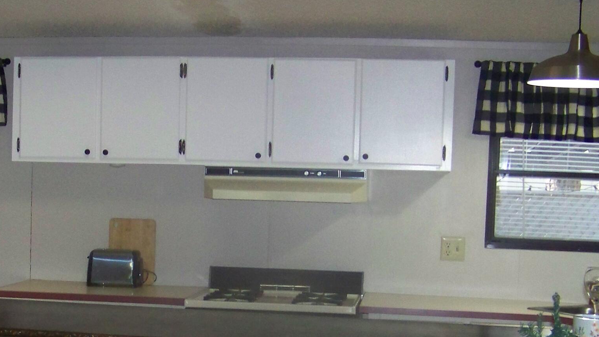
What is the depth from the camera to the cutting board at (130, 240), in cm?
612.7
